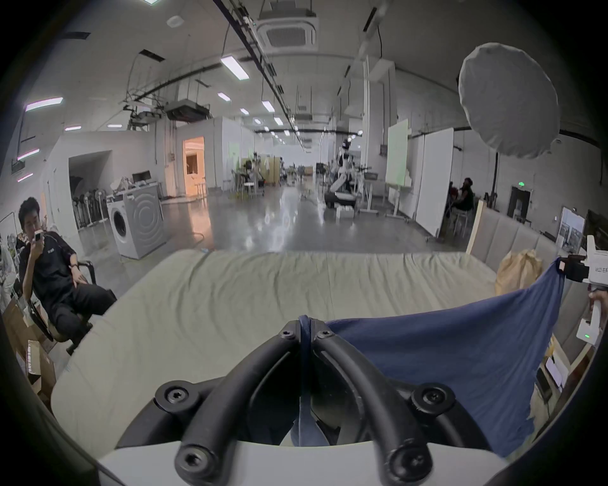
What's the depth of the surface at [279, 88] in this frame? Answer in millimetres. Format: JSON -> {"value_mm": 5147}
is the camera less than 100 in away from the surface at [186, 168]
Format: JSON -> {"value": false}
